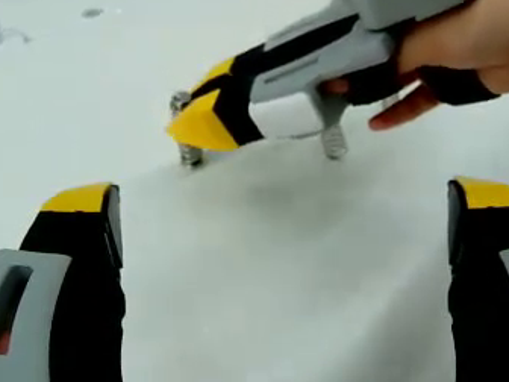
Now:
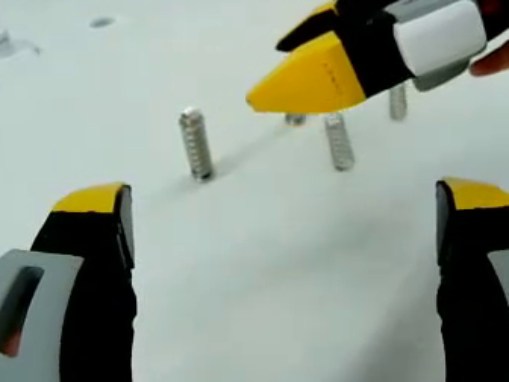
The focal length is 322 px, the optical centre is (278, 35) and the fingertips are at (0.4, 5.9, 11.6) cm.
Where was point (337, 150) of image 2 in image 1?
[329, 140]
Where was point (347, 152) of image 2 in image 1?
[340, 141]
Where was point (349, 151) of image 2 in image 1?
[342, 141]
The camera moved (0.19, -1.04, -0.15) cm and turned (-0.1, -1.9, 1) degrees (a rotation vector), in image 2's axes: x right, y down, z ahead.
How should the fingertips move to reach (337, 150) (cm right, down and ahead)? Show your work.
Same point in image 1: (329, 140)
Lens distortion: too large to triangulate
Estimated depth ~ 22.6 cm
Right of the camera ~ 4.3 cm
Down from the camera ~ 8.6 cm
From the fingertips = (right, down, depth) - fingertips = (4.3, 8.6, 22.6) - (0.4, 5.9, 11.6) = (3.9, 2.7, 11.0) cm
Between the fingers? no
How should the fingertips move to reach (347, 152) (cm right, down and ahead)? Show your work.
Same point in image 1: (340, 141)
Lens distortion: too large to triangulate
Estimated depth ~ 22.3 cm
Right of the camera ~ 5.1 cm
Down from the camera ~ 8.6 cm
From the fingertips = (right, down, depth) - fingertips = (5.1, 8.6, 22.3) - (0.4, 5.9, 11.6) = (4.7, 2.7, 10.7) cm
Between the fingers? no
